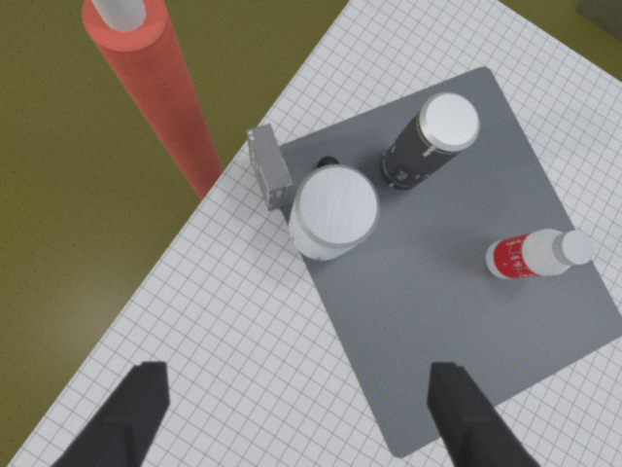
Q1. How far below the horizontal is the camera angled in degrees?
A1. 79

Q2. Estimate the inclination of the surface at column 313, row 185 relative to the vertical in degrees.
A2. 89

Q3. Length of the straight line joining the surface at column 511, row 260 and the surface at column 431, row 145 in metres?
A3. 0.16

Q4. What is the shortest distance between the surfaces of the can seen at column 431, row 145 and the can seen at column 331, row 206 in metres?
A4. 0.05

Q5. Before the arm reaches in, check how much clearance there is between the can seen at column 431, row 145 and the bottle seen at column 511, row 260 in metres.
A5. 0.11

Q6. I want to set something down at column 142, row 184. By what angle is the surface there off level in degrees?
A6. 0

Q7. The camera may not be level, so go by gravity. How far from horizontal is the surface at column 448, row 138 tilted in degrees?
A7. 1

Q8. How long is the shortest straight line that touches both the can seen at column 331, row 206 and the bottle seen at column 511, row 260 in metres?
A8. 0.16

